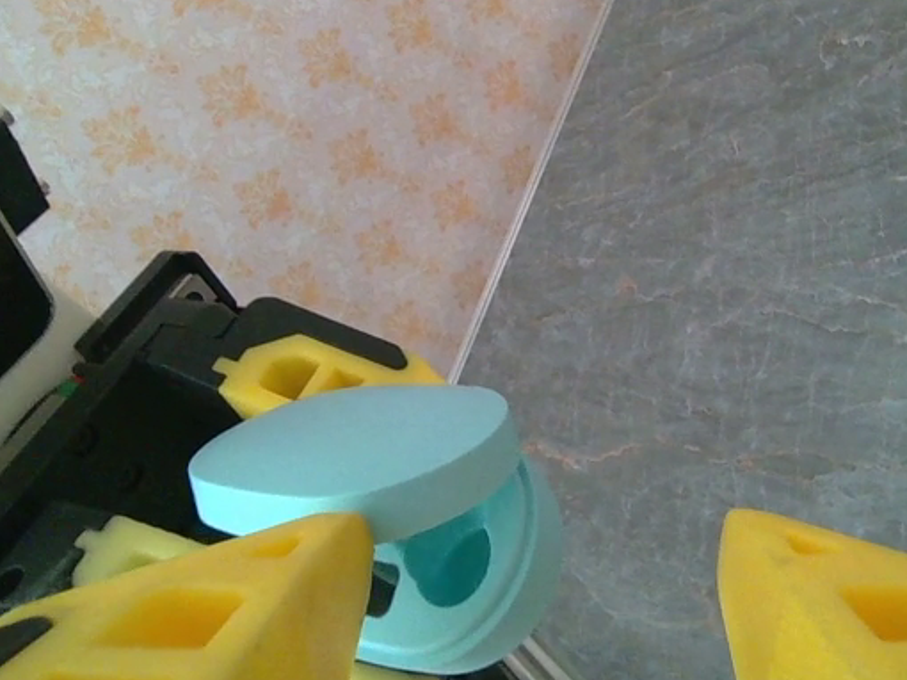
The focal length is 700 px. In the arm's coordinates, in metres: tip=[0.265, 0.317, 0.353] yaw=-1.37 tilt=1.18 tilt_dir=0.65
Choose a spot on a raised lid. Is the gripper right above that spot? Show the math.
Raised lid: at (354, 456)
Going straight down, the gripper lands: right of the picture
Gap right in the picture ≈ -0.024 m
Gap up in the picture ≈ 0.014 m
Picture right, in the arm's axes = (cos(yaw), sin(yaw)) = (cos(-1.37), sin(-1.37)) = (0.199, -0.980)
Picture up, in the arm's axes = (-sin(yaw), cos(yaw)) = (0.980, 0.199)
Move = gap right × picture right + gap up × picture up = -0.024 × (0.199, -0.980) + 0.014 × (0.980, 0.199) = (0.009, 0.026) m
New position = tip + move = (0.265, 0.317) + (0.009, 0.026) = (0.274, 0.343) m
Length of the move = √(0.009² + 0.026²) = 0.028 m
Lined up (within 0.02 m)? 0.028 ≥ 0.02, so no
